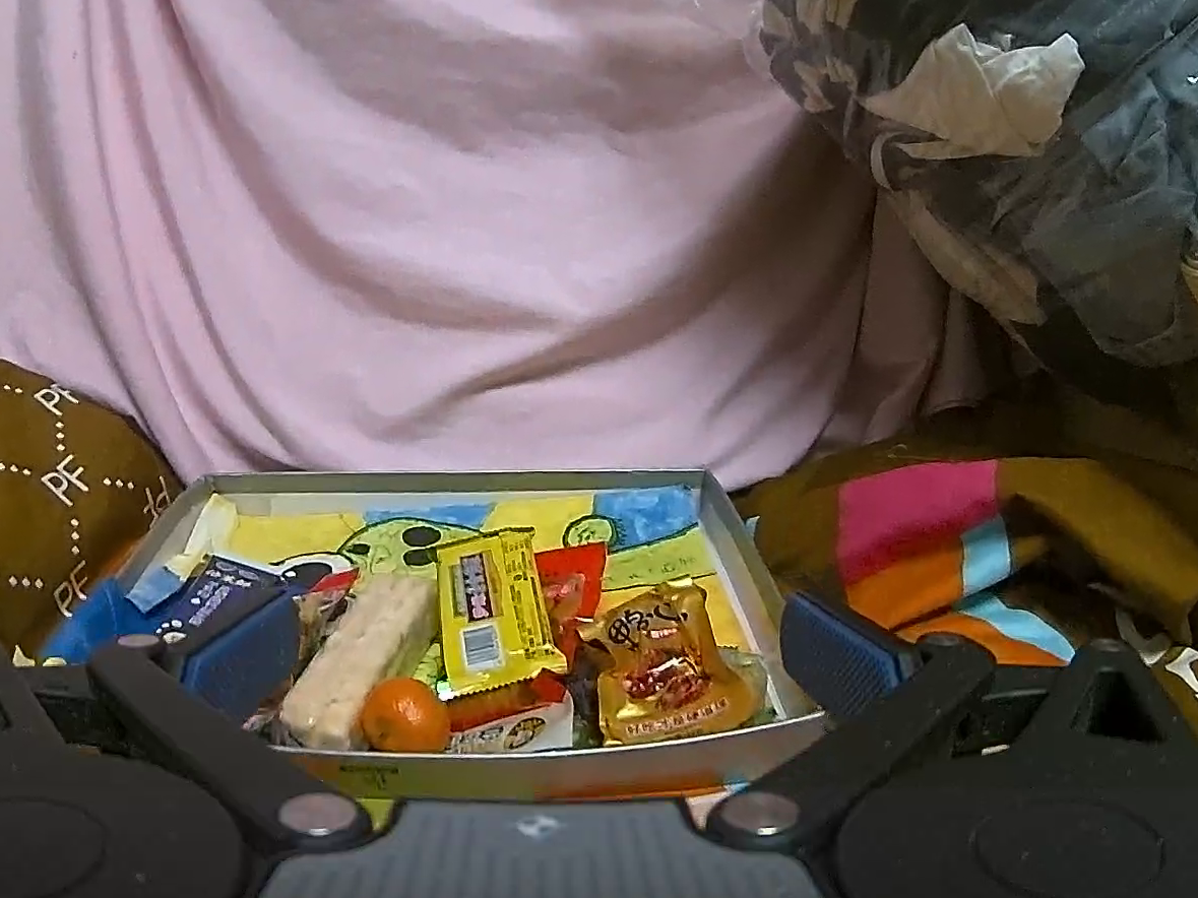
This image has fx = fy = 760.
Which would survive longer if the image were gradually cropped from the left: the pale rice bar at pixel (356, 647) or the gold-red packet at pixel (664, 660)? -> The gold-red packet.
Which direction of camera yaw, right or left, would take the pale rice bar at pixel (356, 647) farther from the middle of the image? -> Right.
